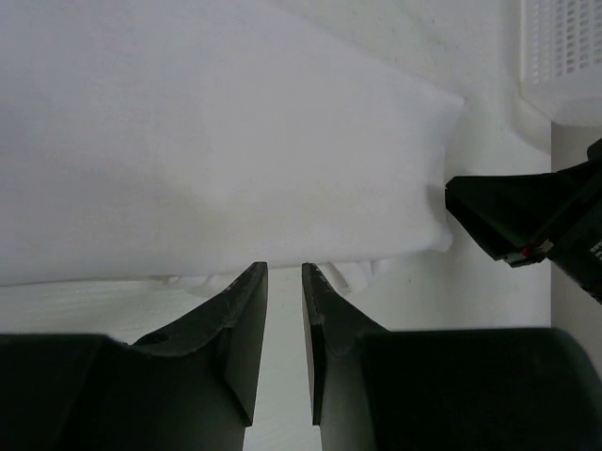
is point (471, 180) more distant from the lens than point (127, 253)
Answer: yes
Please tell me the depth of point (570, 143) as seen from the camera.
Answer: Approximately 64.9 cm.
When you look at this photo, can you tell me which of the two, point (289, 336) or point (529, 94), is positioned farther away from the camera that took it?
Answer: It would be point (529, 94).
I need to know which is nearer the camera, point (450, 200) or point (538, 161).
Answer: Pretty sure it's point (450, 200).
